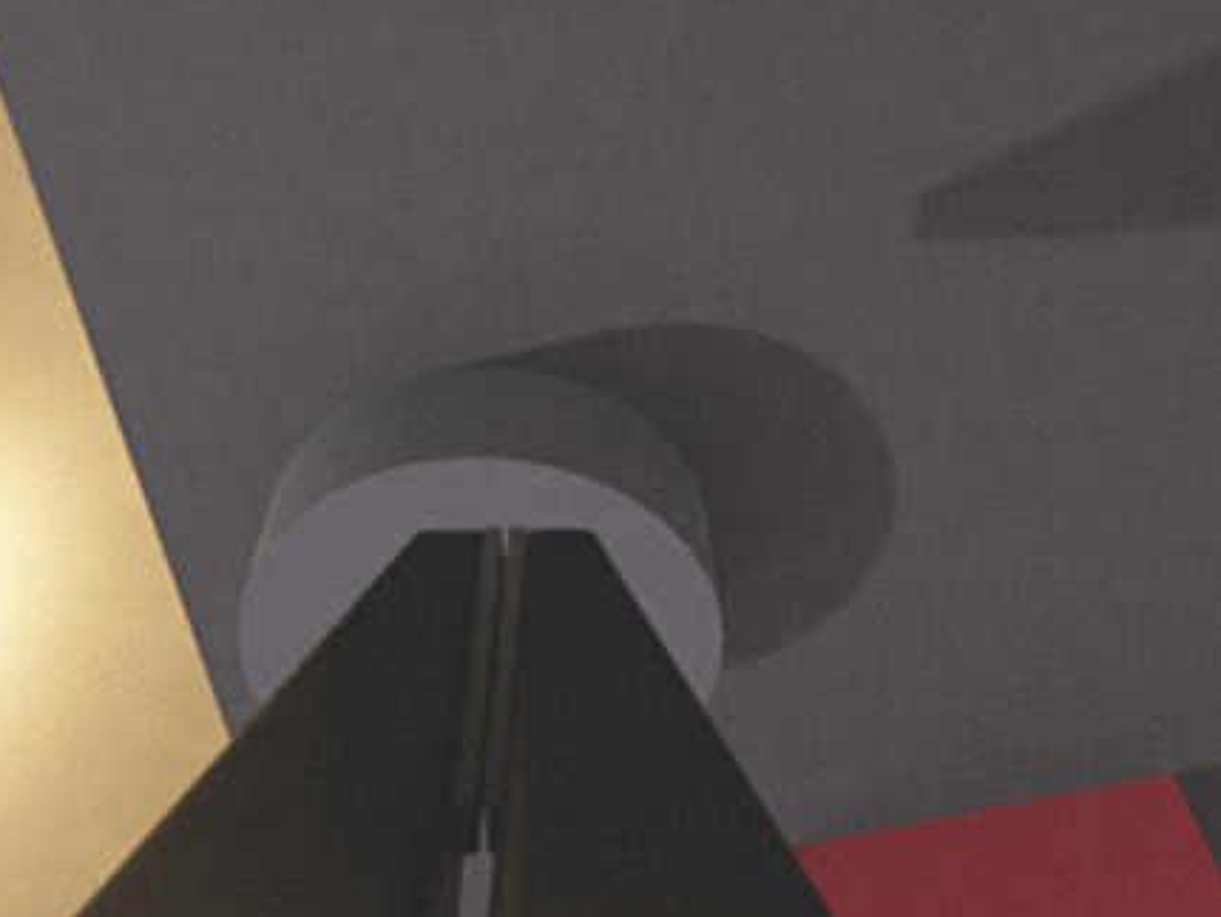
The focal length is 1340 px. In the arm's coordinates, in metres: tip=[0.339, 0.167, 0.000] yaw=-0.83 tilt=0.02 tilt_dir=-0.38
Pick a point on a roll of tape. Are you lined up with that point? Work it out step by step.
Roll of tape: pixel (478, 478)
Where the gripper would land: (520, 326)
Gap right in the picture ≈ -0.005 m
Gap up in the picture ≈ -0.009 m
Picture right, in the arm's axes = (cos(yaw), sin(yaw)) = (cos(-0.83), sin(-0.83)) = (0.675, -0.738)
Picture up, in the arm's axes = (-sin(yaw), cos(yaw)) = (0.738, 0.675)
Move = gap right * picture right + gap up * picture up = -0.005 * (0.675, -0.738) + (-0.009) * (0.738, 0.675) = (-0.010, -0.002) m
New position = tip + move = (0.339, 0.167) + (-0.010, -0.002) = (0.329, 0.165) m
Length of the move = sqrt((-0.010)^2 + (-0.002)^2) = 0.010 m
Lined up (within 0.02 m)? 0.010 < 0.02, so yes
